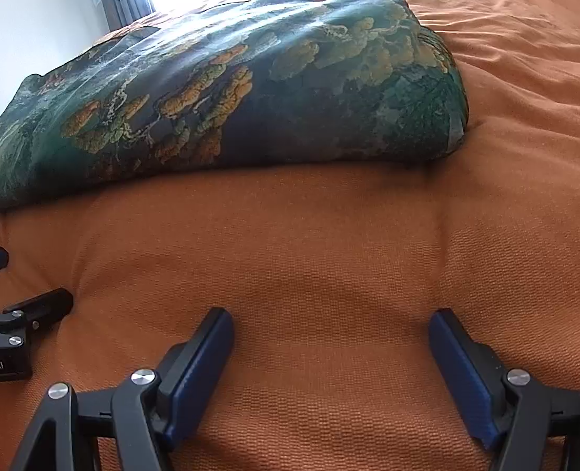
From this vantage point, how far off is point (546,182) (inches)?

4in

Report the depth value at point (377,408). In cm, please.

8cm

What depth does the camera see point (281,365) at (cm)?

10cm

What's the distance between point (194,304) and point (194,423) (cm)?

5cm

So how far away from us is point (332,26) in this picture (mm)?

139mm

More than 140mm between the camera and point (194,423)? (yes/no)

no

